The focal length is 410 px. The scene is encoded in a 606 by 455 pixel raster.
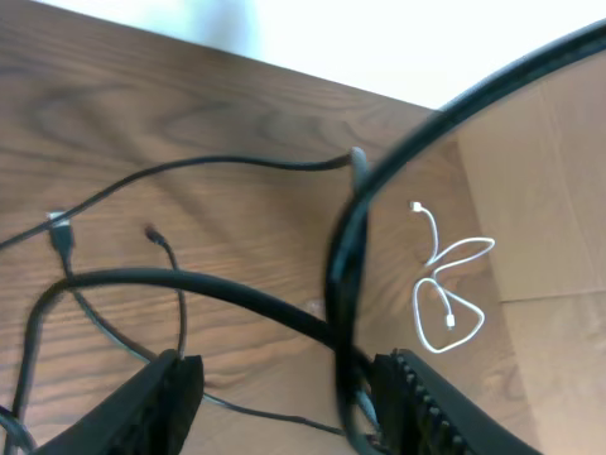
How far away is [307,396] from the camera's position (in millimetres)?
440

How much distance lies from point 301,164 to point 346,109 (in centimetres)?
15.7

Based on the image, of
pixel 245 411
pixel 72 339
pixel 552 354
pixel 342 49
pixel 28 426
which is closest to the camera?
pixel 28 426

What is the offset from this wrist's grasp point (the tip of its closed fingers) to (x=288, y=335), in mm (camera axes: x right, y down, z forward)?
(-12, 82, 346)

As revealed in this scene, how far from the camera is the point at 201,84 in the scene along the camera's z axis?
43.7cm

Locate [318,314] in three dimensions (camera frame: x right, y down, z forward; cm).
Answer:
(1.8, 10.1, 47.9)

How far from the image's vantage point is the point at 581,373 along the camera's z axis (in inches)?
30.05

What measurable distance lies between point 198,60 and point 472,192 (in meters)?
0.649

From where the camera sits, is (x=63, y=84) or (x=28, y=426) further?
(x=63, y=84)

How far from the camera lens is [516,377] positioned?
32.37 inches

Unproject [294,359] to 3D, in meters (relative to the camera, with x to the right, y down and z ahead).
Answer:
(-0.009, 0.141, 0.439)

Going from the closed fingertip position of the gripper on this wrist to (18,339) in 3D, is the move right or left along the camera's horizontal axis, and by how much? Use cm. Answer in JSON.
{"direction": "left", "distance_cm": 19.2}

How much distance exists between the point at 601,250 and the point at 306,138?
573mm

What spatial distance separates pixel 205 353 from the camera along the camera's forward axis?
36.8cm

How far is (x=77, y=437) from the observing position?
0.055 m

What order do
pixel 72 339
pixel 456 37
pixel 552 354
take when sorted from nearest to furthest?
pixel 72 339 < pixel 456 37 < pixel 552 354

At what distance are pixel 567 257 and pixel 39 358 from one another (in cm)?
82.8

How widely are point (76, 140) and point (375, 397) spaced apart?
13.08 inches

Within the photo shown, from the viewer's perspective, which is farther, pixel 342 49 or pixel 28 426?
pixel 342 49

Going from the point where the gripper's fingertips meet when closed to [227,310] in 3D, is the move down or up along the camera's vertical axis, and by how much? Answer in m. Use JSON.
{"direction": "down", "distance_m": 0.046}

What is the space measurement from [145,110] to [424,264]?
0.484 meters

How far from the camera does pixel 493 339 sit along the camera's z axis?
785mm

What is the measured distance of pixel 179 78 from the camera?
419 mm

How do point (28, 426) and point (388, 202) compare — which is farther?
point (388, 202)

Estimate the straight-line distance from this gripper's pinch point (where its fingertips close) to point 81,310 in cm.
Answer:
26.7

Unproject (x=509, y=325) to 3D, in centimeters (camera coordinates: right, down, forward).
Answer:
(41.9, 19.9, 84.5)

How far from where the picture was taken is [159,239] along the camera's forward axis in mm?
363
